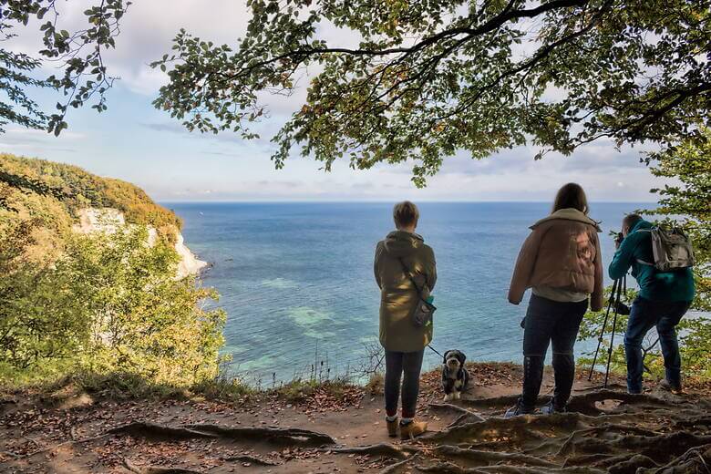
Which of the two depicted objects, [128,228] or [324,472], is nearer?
[324,472]

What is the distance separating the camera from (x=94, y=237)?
2075 cm

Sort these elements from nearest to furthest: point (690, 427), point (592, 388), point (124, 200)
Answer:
point (690, 427) → point (592, 388) → point (124, 200)

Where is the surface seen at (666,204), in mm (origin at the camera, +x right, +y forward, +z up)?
(6497, 8734, 675)

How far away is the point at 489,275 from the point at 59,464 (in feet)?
176

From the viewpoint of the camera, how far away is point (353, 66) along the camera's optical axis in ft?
18.7

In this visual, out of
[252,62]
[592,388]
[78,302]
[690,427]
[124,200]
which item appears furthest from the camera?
[124,200]

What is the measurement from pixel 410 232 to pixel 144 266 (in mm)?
19490

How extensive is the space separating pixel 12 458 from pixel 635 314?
25.7 ft

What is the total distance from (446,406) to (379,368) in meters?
3.87

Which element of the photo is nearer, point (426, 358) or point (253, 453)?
point (253, 453)

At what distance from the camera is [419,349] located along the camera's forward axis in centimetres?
416

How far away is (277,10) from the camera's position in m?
4.51

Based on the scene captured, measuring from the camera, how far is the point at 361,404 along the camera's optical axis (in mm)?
6453

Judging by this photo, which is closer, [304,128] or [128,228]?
[304,128]

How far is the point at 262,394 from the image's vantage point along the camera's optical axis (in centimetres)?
718

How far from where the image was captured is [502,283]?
1976 inches

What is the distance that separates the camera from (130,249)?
2045 cm

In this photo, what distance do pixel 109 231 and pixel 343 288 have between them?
32322 millimetres

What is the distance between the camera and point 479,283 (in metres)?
50.1

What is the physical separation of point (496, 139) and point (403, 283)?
13.2 feet

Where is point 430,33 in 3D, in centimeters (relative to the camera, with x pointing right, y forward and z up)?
(109, 607, 296)

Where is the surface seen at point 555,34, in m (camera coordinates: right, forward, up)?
(2.99, 6.26, 3.03)
